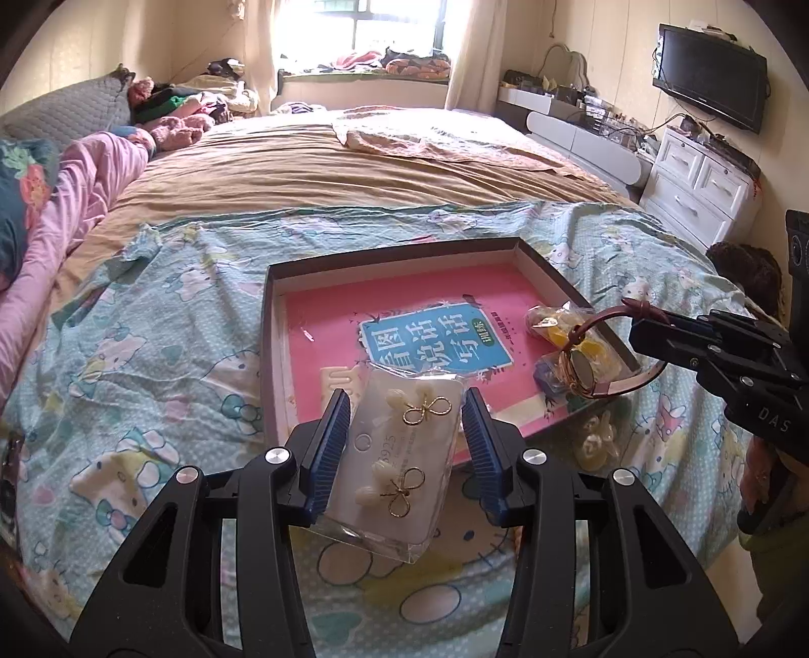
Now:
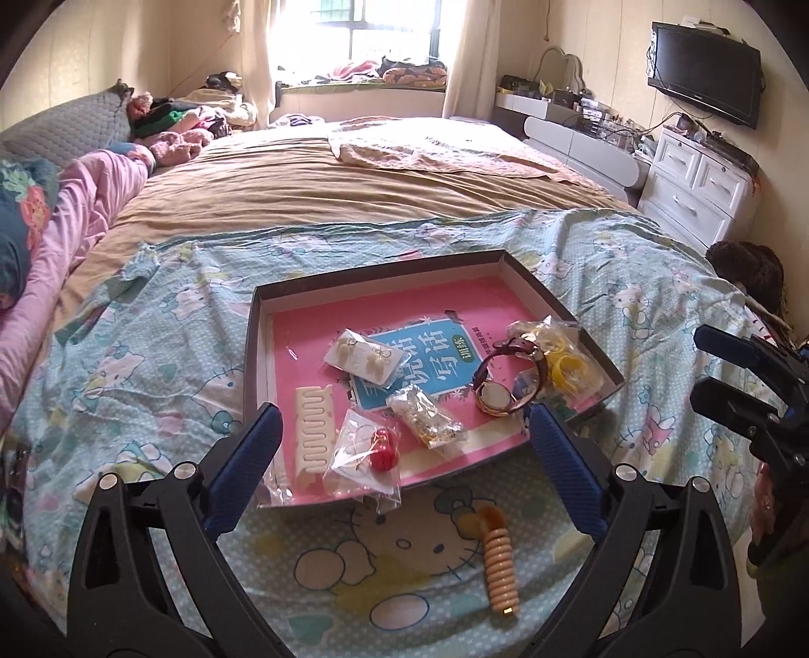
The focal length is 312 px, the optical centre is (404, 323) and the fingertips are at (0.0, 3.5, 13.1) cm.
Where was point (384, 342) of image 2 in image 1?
[403, 324]
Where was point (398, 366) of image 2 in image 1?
[419, 348]
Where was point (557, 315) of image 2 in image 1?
[573, 302]
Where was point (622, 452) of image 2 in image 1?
[638, 438]
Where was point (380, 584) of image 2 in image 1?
[410, 575]
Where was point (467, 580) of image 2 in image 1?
[498, 567]
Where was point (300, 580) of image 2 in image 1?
[324, 575]
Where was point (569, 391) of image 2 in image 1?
[591, 375]
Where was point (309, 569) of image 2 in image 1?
[334, 562]
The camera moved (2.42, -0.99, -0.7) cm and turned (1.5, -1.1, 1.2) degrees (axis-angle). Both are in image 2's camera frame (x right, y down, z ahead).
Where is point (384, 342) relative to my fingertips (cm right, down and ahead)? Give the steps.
Same point in image 1: (403, 324)
Lens distortion: small
With the camera's turn undone = (403, 324) rotated by (-1.5, 1.1, -1.2) degrees = (409, 332)
Shift in x = 409 − 384 = 25 px
Pixels from centre = 409 − 404 = 5 px
Depth = (focal length × move right − pixels from centre × move ahead) / shift = (312 × 2.42 − 5 × (-0.7)) / 25 = (755.04 − (-3.5)) / 25 = 758.54 / 25 = 30.3 cm
Right of the camera = (x − centre x) × depth / focal length = (384 − 404) × 30.3 / 312 = -1.9 cm
Down from the camera = (y − centre y) × depth / focal length = (342 − 323) × 30.3 / 312 = 1.8 cm
From the fingertips = (right, down, depth) − fingertips = (-1.9, 1.8, 30.3) − (0.0, 3.5, 13.1) = (-1.9, -1.7, 17.2) cm
Between the fingers? no
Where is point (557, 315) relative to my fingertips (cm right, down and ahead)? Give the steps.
Same point in image 1: (573, 302)
Lens distortion: too large to triangulate
Depth ≈ 30.7 cm
Right of the camera ≈ 16.5 cm
Down from the camera ≈ -0.9 cm
From the fingertips = (right, down, depth) − fingertips = (16.5, -0.9, 30.7) − (0.0, 3.5, 13.1) = (16.5, -4.4, 17.6) cm
Between the fingers? no
